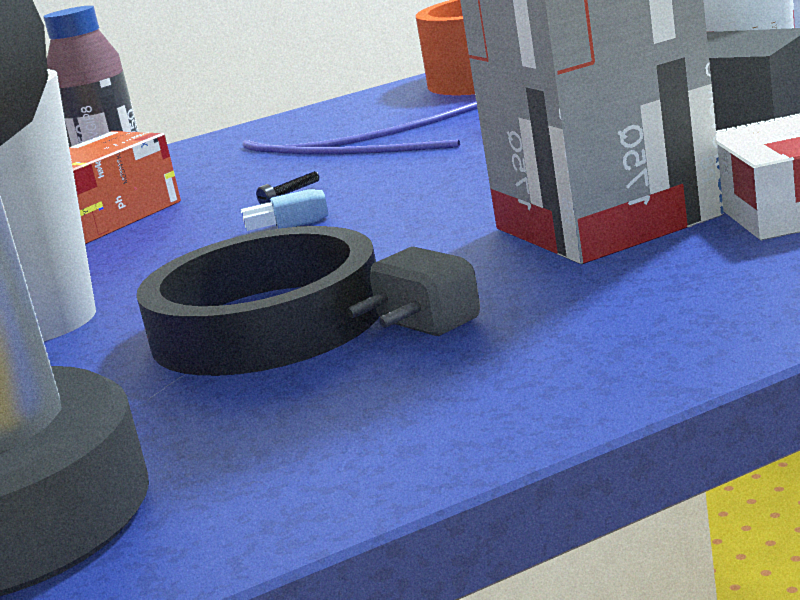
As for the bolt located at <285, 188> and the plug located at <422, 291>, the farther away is the bolt.
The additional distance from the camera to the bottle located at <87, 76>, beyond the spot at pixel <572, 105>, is 27cm.
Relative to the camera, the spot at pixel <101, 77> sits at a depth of 79cm.
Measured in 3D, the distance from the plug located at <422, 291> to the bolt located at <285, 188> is 23cm.
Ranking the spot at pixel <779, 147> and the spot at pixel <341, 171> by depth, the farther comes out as the spot at pixel <341, 171>.
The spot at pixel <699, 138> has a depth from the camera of 54cm.
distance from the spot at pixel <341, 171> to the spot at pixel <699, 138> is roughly 24cm
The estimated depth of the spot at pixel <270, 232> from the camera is 57cm.
